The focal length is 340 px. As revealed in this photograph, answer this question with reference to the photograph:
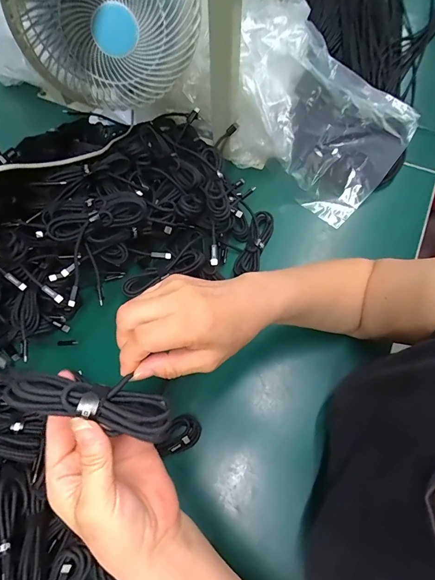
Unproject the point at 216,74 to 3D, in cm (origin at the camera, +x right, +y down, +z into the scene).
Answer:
(-0.2, -28.3, 44.5)

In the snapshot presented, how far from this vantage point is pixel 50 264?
44.4 cm

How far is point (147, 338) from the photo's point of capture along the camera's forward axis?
226 mm

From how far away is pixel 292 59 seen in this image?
46.2 centimetres

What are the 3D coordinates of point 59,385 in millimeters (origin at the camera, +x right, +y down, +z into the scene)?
(-111, 67, 242)

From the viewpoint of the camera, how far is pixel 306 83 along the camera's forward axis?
1.558 ft

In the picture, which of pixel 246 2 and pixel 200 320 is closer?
pixel 200 320

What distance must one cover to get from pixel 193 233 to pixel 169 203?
55 mm

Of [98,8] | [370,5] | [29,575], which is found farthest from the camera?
[370,5]

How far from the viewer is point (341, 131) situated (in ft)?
1.68

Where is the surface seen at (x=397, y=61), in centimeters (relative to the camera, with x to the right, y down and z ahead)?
(34.4, -43.7, 64.6)

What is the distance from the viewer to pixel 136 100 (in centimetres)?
44.4

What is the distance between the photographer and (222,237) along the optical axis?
49.8cm

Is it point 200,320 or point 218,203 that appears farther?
point 218,203

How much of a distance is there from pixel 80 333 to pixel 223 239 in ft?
0.78

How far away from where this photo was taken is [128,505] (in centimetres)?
22.1

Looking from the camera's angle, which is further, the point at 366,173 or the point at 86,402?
the point at 366,173

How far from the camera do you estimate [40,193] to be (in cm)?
43.8

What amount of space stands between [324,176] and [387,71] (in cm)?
28.1

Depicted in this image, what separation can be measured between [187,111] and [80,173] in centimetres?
21.5

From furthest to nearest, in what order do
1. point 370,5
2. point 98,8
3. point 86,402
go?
point 370,5 → point 98,8 → point 86,402

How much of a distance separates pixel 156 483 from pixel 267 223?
37.1 centimetres

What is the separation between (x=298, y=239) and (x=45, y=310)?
1.201ft
